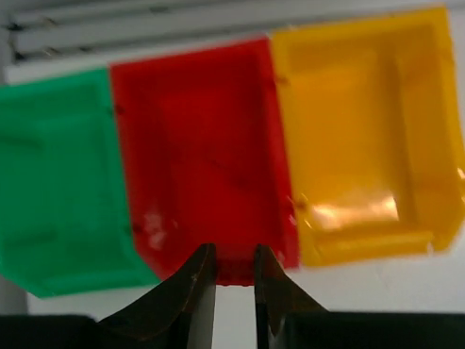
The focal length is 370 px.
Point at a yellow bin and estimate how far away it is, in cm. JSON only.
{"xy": [381, 174], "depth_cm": 32.7}
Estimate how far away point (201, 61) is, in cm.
26.8
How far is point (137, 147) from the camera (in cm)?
27.8
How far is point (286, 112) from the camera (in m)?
0.26
